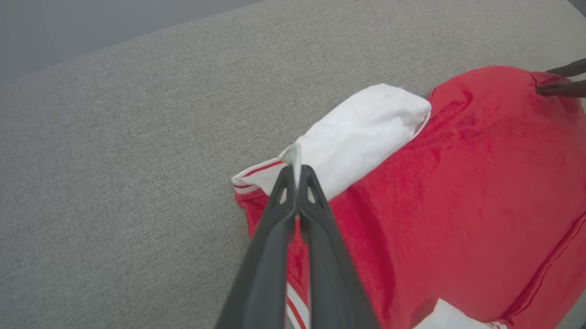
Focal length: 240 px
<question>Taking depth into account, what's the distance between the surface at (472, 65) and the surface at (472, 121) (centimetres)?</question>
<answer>The direct distance between the surface at (472, 65) and the surface at (472, 121) works out to 9.0 cm.</answer>
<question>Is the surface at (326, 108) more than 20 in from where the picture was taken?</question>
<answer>nope</answer>
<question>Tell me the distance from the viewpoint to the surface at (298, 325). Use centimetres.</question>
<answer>The camera is separated from the surface at (298, 325) by 17.8 cm.</answer>
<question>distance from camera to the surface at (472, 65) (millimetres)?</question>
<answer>The surface at (472, 65) has a depth from the camera of 283 mm.</answer>
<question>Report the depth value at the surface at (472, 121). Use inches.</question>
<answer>Along the camera's viewing axis, the surface at (472, 121) is 9.7 in out.</answer>
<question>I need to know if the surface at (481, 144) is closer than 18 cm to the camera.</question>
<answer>nope</answer>
